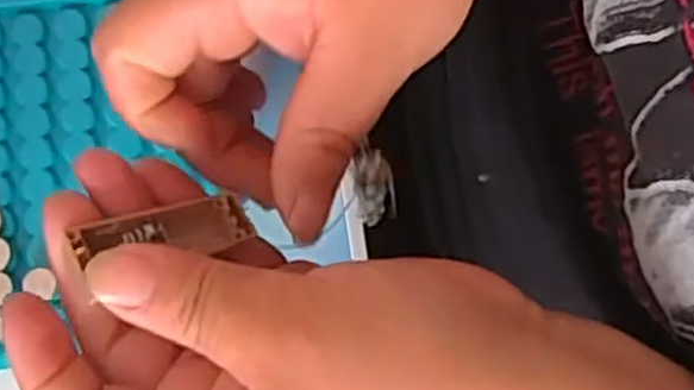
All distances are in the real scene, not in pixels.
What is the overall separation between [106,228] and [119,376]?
1.51 inches

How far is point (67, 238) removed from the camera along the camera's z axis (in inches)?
8.55

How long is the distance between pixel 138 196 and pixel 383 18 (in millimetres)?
81

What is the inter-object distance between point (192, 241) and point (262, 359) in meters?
0.048

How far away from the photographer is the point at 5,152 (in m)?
0.293

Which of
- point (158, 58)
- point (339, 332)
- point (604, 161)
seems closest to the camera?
point (339, 332)

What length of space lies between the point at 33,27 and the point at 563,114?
18.8cm

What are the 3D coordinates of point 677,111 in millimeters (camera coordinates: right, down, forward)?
(78, -20, 211)

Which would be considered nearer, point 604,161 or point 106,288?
point 106,288

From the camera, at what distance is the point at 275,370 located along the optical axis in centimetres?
19.3

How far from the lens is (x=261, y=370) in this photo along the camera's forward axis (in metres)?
0.195

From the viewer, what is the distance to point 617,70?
0.232m

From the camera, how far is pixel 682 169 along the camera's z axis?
211 millimetres

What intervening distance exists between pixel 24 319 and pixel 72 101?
0.107m

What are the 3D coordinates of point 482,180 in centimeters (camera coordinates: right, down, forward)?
(4.9, -0.6, 32.5)

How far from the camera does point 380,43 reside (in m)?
0.224

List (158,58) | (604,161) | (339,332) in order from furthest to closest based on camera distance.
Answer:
1. (604,161)
2. (158,58)
3. (339,332)

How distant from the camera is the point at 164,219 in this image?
0.230 metres

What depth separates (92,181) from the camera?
0.228 meters

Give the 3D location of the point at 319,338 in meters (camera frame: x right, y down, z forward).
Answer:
(-0.006, 0.031, 0.190)

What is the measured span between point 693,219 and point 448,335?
0.211ft

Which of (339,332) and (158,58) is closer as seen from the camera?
(339,332)
